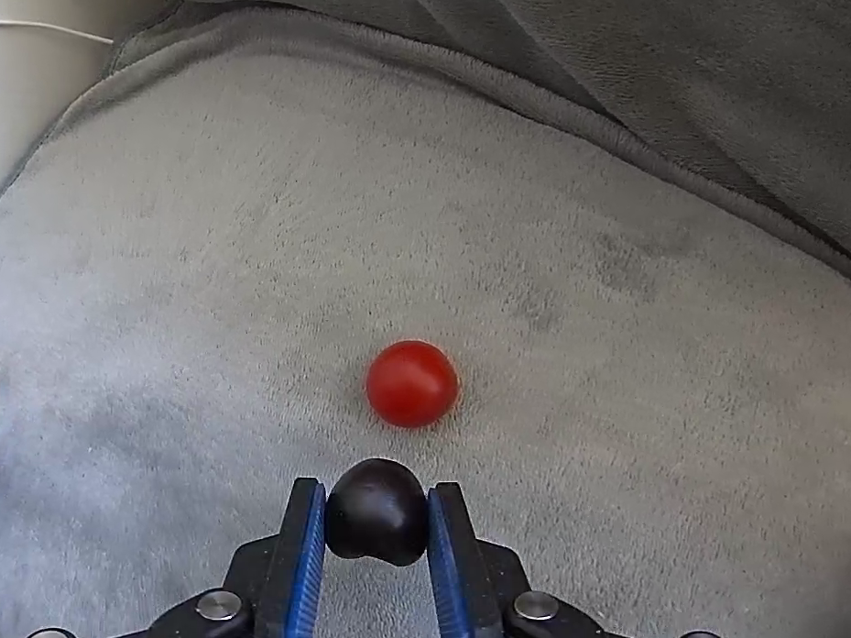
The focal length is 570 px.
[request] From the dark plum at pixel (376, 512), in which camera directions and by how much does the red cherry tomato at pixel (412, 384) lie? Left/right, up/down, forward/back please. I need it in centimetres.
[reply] 1.0 cm right, 2.6 cm up, 3.3 cm forward
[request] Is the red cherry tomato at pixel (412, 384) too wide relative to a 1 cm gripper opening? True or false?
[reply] true
